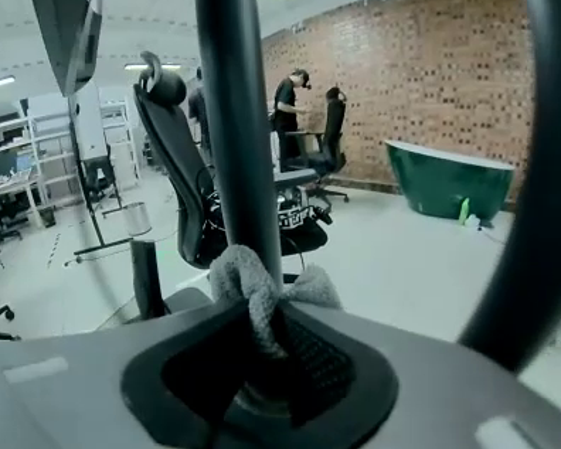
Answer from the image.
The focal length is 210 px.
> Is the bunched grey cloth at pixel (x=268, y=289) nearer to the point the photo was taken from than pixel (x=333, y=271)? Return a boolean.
true
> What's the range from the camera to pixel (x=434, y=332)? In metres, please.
0.834
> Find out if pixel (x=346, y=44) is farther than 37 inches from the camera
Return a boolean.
true
